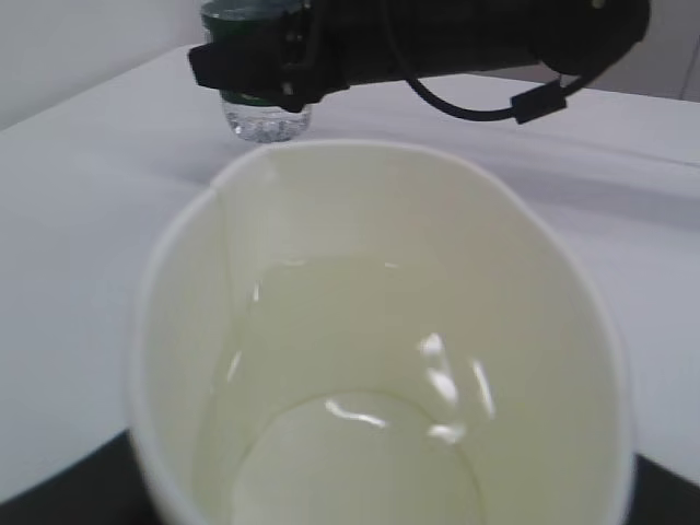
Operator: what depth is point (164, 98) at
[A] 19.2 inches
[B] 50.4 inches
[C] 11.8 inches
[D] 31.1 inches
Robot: [A] 19.2 inches
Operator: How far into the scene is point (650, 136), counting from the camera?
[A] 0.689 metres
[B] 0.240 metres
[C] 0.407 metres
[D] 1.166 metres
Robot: [C] 0.407 metres
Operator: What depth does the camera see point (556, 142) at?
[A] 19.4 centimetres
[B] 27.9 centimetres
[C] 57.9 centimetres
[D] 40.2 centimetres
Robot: [D] 40.2 centimetres
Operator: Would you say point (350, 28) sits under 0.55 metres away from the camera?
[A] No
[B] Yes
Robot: [B] Yes
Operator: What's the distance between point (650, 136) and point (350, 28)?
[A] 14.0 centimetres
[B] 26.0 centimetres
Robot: [B] 26.0 centimetres
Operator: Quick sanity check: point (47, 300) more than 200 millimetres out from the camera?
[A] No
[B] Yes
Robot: [B] Yes
